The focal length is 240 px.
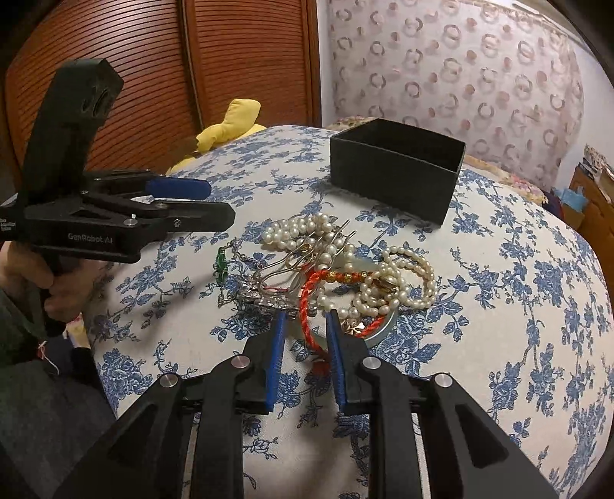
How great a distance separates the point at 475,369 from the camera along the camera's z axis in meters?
0.106

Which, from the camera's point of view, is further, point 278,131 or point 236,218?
point 278,131

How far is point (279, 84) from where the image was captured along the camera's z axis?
0.938m

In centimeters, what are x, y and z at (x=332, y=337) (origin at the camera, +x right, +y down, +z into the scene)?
(1.1, 3.3, 9.6)

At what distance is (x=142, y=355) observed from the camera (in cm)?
12.6

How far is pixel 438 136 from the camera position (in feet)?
0.780

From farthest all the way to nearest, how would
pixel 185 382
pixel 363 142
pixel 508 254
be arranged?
pixel 363 142, pixel 508 254, pixel 185 382

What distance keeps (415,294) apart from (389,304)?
33 millimetres

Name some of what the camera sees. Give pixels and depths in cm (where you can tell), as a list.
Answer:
- yellow plush toy (230,123): 57.5 cm
- black open box (395,184): 20.1 cm
- red cord bracelet (309,289)
- silver hair fork (296,256): 18.0 cm
- green-stone necklace (220,264)

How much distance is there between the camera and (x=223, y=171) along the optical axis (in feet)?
1.000

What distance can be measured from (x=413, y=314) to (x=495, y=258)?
112 mm

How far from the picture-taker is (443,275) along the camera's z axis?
15.8cm

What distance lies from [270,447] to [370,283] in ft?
0.367

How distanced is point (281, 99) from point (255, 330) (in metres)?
1.216

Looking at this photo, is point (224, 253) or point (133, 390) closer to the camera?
point (133, 390)

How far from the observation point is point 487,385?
9.6 cm

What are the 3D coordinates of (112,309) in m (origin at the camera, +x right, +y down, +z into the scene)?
(-0.168, 0.044, 0.151)

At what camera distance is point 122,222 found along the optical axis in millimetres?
83
